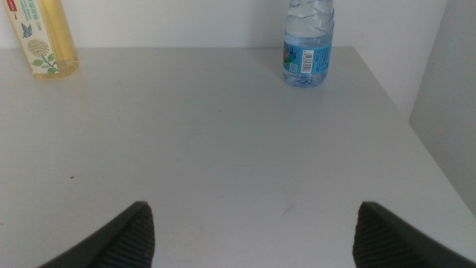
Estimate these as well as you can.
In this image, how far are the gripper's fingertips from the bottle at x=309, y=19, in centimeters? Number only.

36.4

